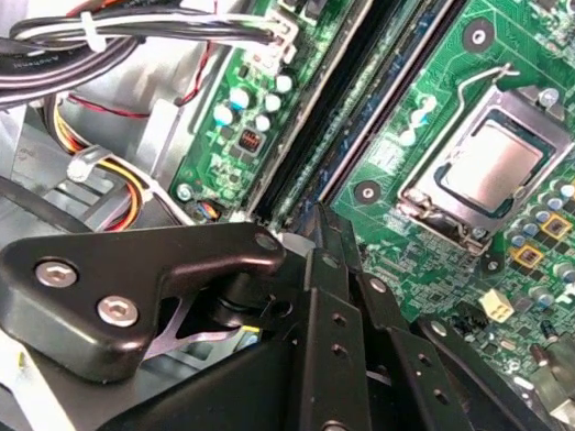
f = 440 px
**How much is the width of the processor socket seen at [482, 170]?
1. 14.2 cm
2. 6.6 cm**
2. 6.6 cm

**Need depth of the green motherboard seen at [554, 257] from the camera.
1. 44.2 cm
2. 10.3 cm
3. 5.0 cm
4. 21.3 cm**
4. 21.3 cm

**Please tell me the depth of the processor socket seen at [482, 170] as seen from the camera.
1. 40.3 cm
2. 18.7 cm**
2. 18.7 cm

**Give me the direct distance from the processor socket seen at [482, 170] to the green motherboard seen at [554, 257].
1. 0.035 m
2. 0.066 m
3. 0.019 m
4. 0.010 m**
2. 0.066 m

